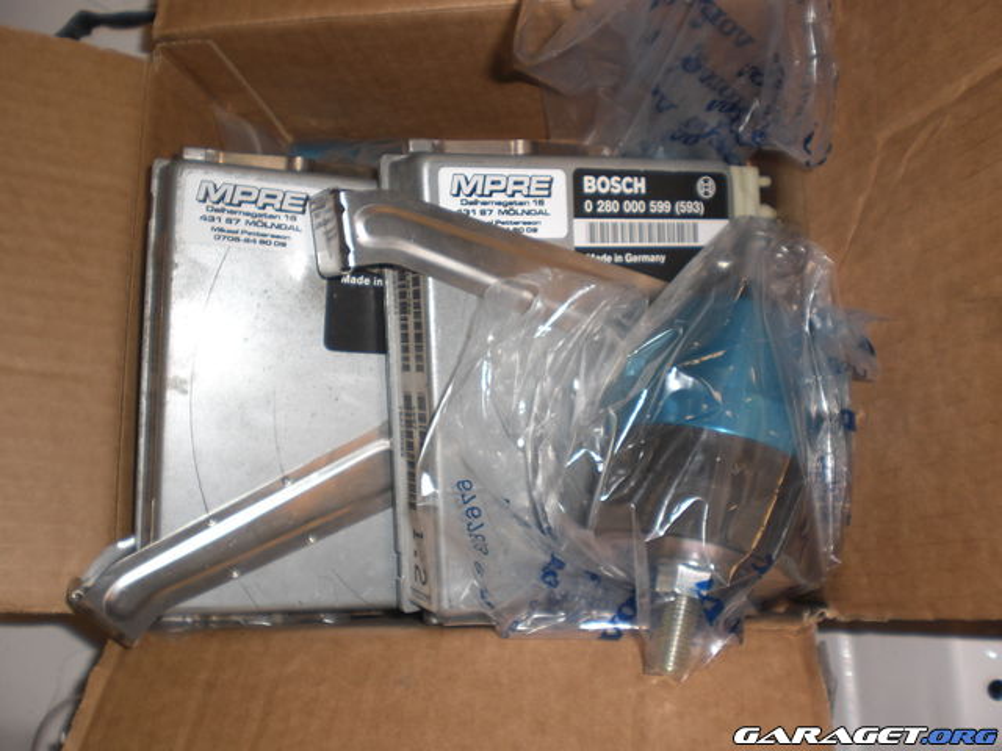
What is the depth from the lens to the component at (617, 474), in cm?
42.8
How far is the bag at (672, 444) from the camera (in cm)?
42.8
